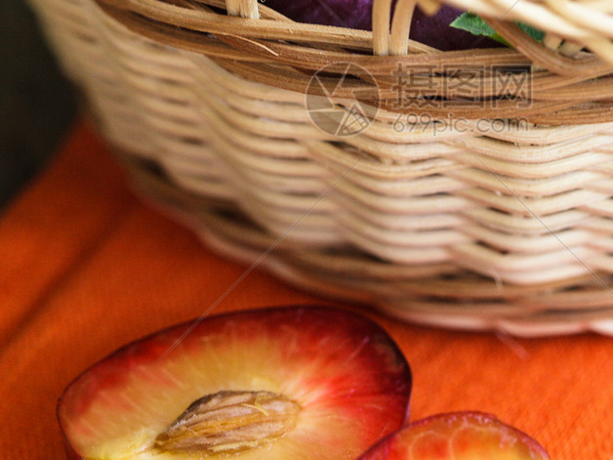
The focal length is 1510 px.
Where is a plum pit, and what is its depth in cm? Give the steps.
Pixel: (229, 423)
Edge pixels: (152, 442), (300, 407)
Span in pixels = sqrt((300 - 152)^2 + (442 - 407)^2) = 152 px
Real span ≈ 2.2 cm
Depth = focal length * real span / span in pixels = 1510 * 2.2 / 152 = 21.9 cm
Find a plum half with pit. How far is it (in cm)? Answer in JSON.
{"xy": [229, 432], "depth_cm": 22.1}
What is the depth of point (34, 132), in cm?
32.6
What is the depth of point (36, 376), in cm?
24.8
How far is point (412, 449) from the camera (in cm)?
20.6
